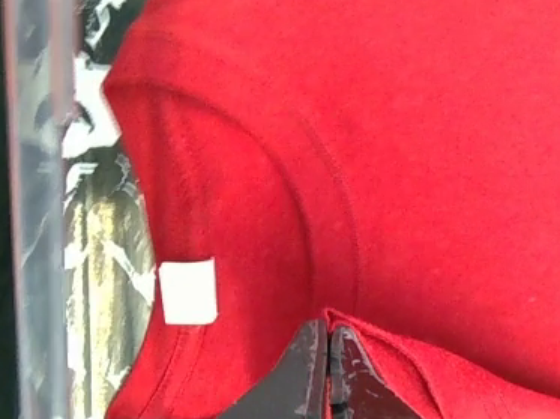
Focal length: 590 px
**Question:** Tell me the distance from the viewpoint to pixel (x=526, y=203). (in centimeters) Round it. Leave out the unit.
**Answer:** 27

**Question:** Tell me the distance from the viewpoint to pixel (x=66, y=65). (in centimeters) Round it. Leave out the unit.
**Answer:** 16

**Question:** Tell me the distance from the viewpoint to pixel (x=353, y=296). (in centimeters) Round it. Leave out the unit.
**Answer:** 26

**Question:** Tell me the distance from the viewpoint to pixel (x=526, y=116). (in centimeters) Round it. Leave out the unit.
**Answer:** 26

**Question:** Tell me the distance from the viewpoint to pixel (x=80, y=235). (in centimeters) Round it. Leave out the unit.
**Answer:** 25

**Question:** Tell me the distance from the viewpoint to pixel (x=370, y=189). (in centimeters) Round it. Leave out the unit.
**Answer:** 26

